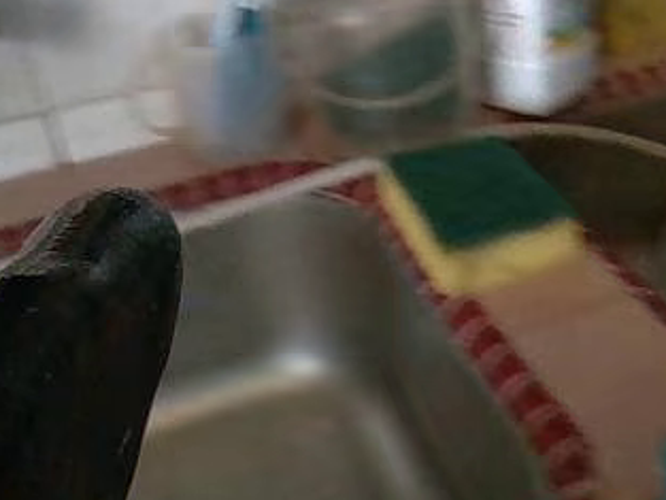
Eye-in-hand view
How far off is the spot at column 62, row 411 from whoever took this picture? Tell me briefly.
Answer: The distance from the camera to the spot at column 62, row 411 is 7.2 cm.
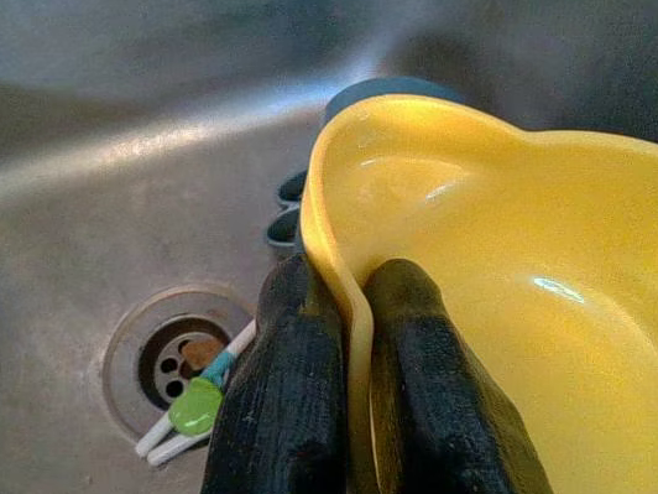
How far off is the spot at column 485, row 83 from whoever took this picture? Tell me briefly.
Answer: The distance from the camera to the spot at column 485, row 83 is 26.1 cm.
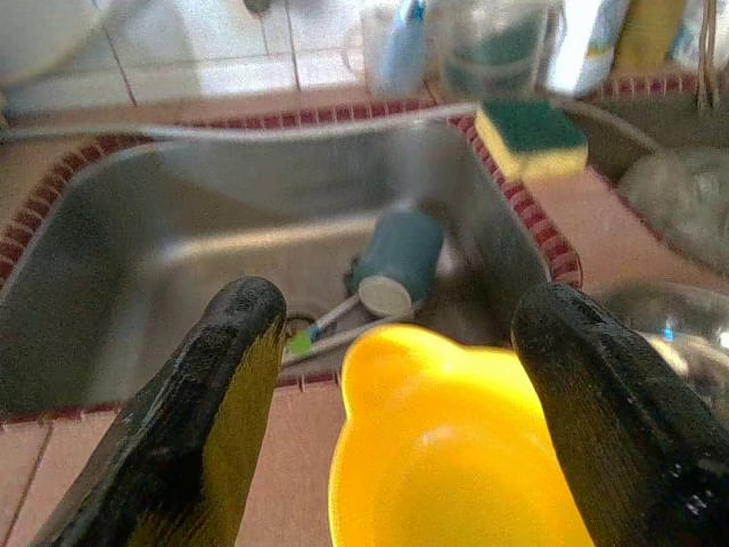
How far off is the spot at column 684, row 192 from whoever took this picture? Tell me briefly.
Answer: The distance from the camera to the spot at column 684, row 192 is 51.2 cm.
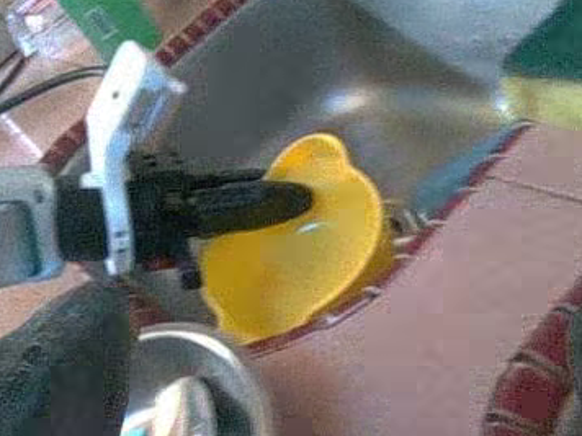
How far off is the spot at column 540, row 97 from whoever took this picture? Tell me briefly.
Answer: The distance from the camera to the spot at column 540, row 97 is 24.3 cm.
